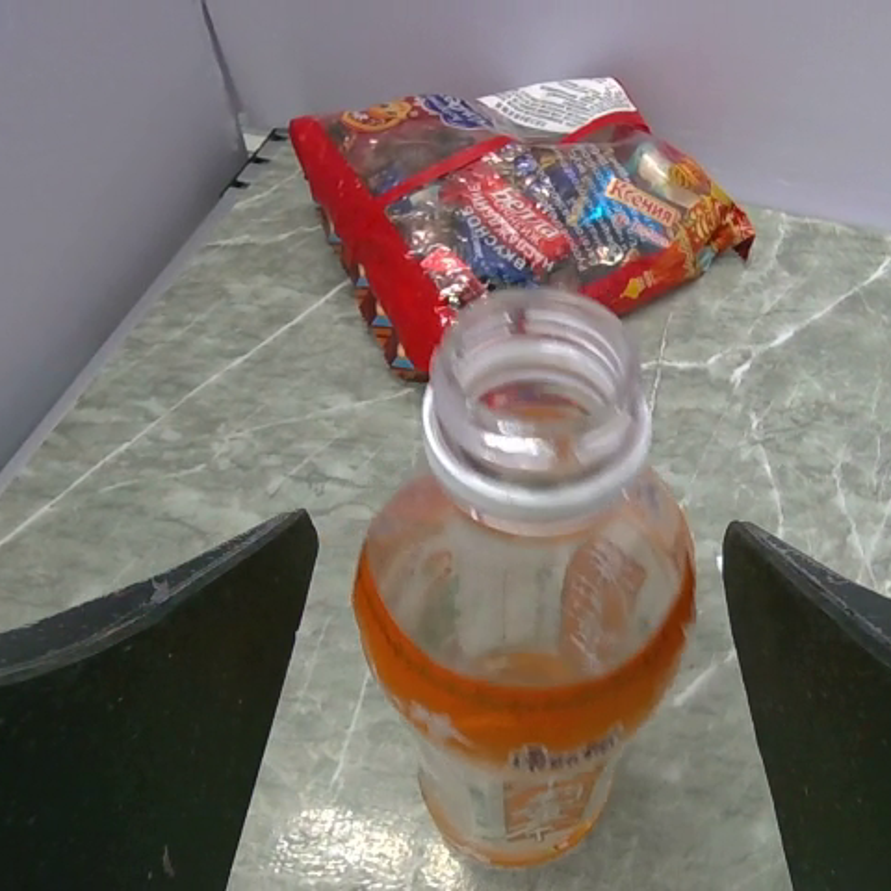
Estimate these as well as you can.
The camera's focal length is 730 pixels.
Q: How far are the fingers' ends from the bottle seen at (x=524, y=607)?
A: ~3cm
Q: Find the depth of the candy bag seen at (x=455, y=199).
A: ~37cm
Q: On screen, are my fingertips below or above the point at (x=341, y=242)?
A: below
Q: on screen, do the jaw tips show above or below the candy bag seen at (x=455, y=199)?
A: below
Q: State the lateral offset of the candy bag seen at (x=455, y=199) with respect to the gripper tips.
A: 4cm left
